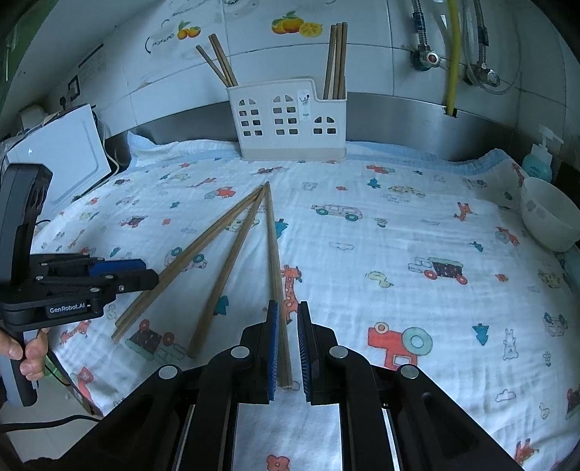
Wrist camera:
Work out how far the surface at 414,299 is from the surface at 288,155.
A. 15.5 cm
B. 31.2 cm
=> B. 31.2 cm
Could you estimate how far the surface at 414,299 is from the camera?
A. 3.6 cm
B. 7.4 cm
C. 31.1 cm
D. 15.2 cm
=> D. 15.2 cm
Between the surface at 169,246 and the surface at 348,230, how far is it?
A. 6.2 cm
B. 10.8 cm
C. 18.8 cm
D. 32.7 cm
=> C. 18.8 cm
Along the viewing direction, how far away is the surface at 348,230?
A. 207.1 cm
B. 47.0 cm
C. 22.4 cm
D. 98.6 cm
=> C. 22.4 cm
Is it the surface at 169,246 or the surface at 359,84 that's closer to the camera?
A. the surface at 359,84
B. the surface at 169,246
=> B. the surface at 169,246
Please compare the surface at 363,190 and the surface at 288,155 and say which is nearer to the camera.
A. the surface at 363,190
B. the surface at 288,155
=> A. the surface at 363,190
